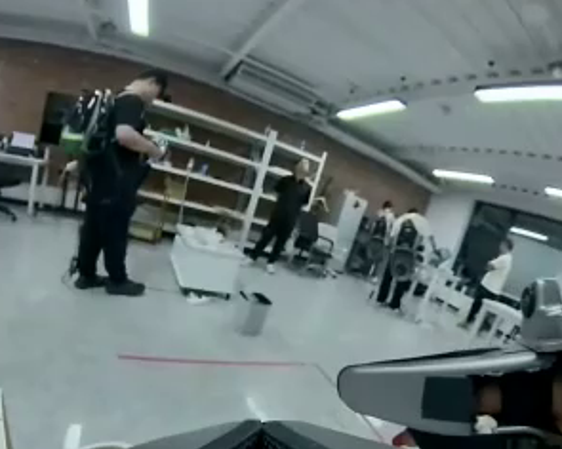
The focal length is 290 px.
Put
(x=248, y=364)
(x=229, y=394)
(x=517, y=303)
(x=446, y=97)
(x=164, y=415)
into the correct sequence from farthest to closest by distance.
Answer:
(x=517, y=303) > (x=446, y=97) > (x=248, y=364) > (x=229, y=394) > (x=164, y=415)

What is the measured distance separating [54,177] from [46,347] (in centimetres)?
355.2

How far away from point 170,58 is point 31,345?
436.1 cm

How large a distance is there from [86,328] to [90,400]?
566 mm

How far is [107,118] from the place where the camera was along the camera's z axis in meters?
1.485

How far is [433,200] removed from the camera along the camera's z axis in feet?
20.909

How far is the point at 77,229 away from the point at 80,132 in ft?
7.015

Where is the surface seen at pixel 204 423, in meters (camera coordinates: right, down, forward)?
(-0.300, 0.794, 0.953)

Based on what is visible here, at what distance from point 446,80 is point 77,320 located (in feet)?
13.111

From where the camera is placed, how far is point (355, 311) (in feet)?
10.657

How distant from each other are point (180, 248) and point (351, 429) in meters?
2.023

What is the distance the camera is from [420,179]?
5.934 meters

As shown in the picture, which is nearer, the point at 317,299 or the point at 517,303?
the point at 317,299

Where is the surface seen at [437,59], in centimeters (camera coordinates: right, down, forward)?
(156.0, -169.5, 265.9)

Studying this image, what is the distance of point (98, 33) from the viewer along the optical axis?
11.106 ft

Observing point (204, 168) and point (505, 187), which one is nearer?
point (204, 168)

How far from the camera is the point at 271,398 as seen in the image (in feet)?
4.111

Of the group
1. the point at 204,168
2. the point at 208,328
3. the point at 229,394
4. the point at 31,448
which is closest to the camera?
the point at 31,448

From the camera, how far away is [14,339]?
967 millimetres

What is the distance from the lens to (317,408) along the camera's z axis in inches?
50.39

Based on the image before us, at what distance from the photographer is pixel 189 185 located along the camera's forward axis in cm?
426.2

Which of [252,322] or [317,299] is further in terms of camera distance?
[317,299]

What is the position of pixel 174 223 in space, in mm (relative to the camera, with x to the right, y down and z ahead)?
(-1569, -46, 4118)
